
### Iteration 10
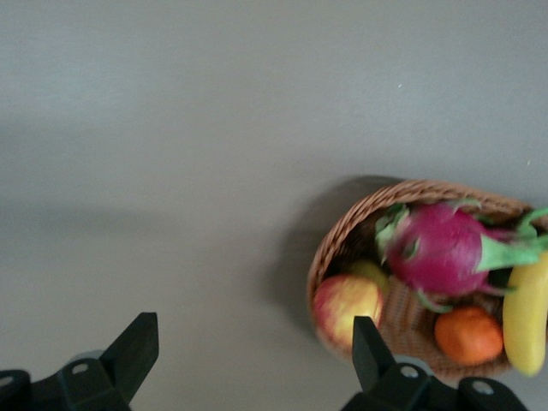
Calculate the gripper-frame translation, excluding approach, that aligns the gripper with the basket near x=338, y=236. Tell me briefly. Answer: Shift it 0.07m right and 0.02m up.

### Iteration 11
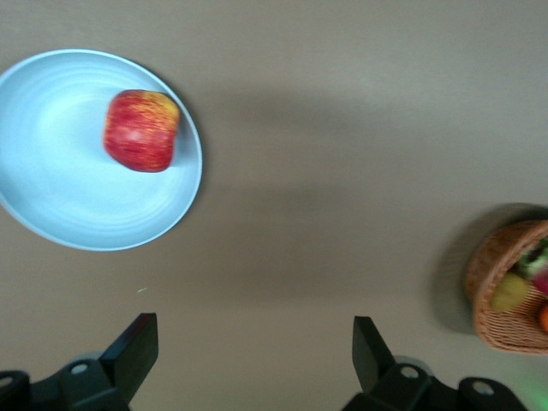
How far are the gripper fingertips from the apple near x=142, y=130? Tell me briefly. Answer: About 0.20m straight-line.
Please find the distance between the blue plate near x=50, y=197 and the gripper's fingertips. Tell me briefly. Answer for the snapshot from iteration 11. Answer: Close to 0.30m.
